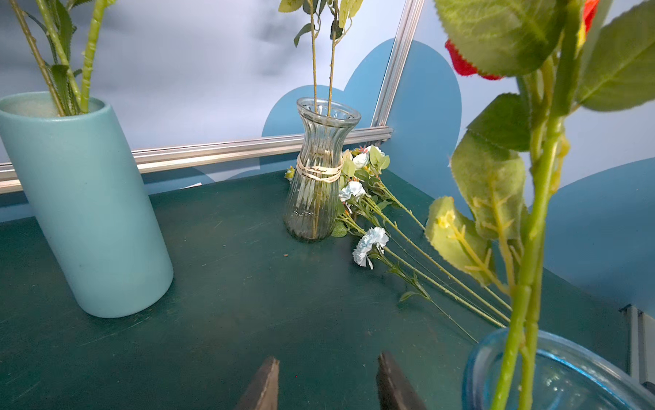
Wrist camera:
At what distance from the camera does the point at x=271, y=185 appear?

About 55.2 cm

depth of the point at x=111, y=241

About 23.2 cm

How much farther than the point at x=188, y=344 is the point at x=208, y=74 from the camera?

About 17.0 cm

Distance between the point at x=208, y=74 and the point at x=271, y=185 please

About 22.4 cm

